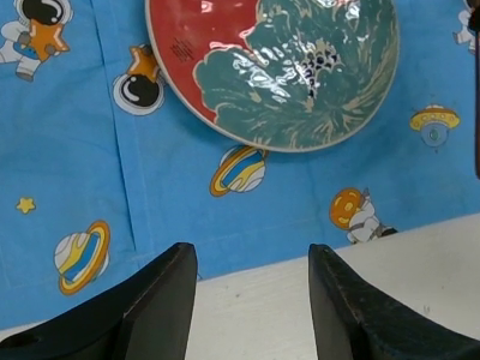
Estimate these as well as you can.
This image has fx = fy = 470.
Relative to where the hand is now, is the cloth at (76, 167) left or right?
From what I can see, left.
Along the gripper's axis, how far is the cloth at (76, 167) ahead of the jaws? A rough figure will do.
Close to 16 cm.
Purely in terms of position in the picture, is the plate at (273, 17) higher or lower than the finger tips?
In the picture, the plate at (273, 17) appears higher than the finger tips.
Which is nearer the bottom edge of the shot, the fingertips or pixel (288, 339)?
Pixel (288, 339) is closer to the bottom edge than the fingertips.
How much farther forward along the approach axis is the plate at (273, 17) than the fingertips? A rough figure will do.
Roughly 29 cm ahead of the tips.
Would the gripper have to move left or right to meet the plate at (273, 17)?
I'm going with right.
